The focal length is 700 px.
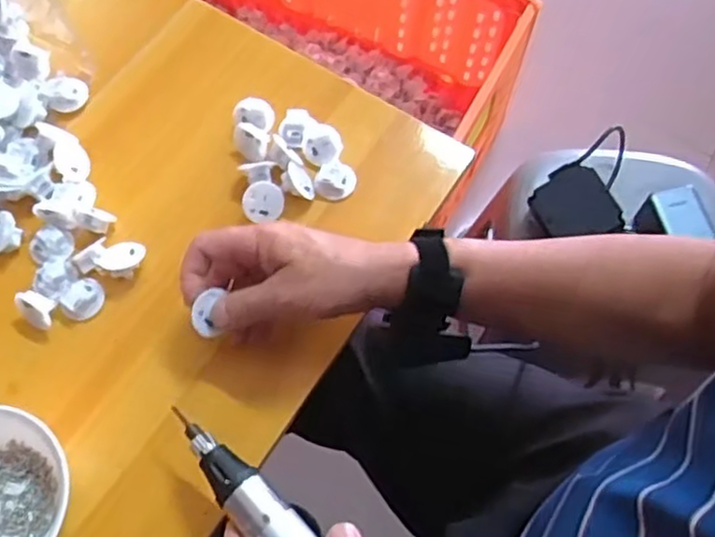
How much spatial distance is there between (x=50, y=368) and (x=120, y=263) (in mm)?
90

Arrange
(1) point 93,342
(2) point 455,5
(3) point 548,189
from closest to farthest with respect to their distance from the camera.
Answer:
(1) point 93,342 < (3) point 548,189 < (2) point 455,5

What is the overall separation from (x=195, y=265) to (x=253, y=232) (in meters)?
0.046

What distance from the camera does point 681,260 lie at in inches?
17.53

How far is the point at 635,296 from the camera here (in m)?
0.442

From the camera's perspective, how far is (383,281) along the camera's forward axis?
0.445 metres

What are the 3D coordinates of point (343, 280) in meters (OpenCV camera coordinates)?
(-0.009, 0.007, 0.444)

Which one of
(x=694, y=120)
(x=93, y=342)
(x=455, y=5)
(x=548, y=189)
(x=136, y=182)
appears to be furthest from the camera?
(x=694, y=120)

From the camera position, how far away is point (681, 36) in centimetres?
179.3

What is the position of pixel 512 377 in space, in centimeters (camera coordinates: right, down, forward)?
(13.1, 9.2, 59.4)

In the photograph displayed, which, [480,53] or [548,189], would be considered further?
[480,53]

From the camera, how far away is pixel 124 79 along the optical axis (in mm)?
611

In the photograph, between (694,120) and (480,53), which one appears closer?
(480,53)

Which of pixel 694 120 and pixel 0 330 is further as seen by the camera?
pixel 694 120

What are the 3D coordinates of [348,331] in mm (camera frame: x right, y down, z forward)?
(-7, 45, 499)

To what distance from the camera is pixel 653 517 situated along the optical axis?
1.140ft

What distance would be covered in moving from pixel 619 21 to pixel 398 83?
927mm

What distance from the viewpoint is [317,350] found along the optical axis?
506 millimetres

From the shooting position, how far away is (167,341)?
513 millimetres

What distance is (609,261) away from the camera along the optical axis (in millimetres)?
453

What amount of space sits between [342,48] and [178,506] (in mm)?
853

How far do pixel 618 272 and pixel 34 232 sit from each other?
1.396ft

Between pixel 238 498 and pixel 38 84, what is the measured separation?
38.3 centimetres
